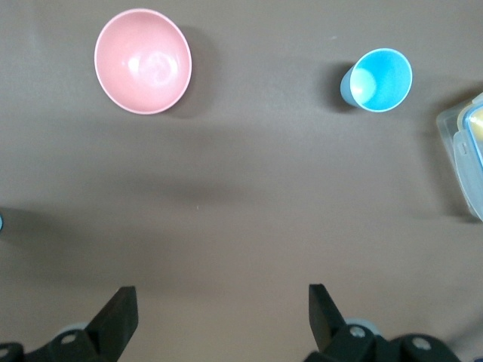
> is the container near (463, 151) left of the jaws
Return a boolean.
false
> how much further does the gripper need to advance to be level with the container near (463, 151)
roughly 9.2 in
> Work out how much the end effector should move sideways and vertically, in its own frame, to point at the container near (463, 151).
right 12.2 in / up 2.9 in
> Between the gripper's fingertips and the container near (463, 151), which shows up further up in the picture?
the container near (463, 151)
